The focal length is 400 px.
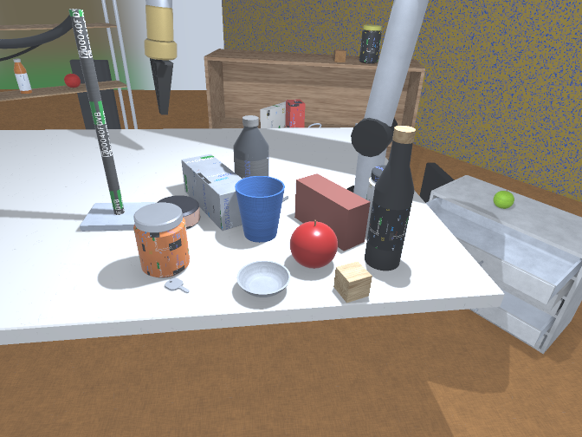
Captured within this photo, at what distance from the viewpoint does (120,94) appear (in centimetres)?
245.2

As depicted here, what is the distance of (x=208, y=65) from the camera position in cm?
156.8

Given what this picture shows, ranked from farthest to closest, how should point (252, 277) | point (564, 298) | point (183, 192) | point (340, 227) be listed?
point (564, 298), point (183, 192), point (340, 227), point (252, 277)

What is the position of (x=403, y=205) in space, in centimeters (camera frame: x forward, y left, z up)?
(59.9, -16.9, 1.9)

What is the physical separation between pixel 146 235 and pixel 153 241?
0.51 inches

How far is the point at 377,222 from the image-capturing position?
62.5 centimetres

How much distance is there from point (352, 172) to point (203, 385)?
0.867 metres

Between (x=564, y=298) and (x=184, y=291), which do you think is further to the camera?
(x=564, y=298)

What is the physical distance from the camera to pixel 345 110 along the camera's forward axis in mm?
1810

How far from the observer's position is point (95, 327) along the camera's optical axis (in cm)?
54.9

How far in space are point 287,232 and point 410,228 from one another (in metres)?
0.241

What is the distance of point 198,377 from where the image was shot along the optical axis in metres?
1.361

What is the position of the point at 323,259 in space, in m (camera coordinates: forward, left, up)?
(0.625, -0.051, -0.064)

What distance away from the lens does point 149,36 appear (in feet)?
2.865

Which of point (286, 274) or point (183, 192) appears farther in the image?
point (183, 192)

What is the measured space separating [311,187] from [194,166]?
0.254m

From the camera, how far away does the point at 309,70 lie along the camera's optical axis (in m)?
1.741
